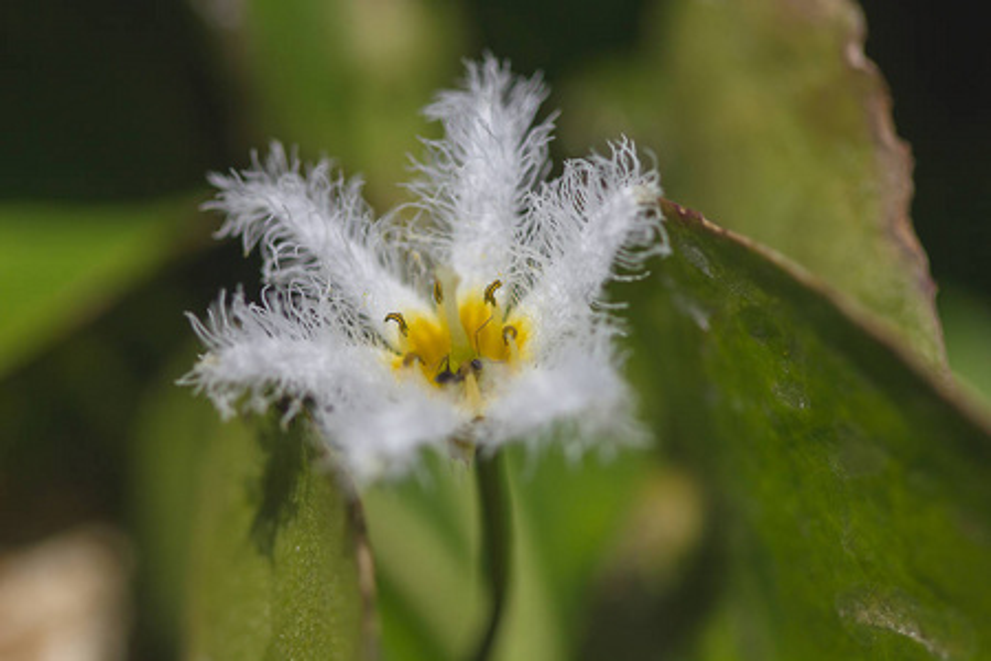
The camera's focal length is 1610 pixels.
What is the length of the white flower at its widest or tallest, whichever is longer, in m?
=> 0.015 meters
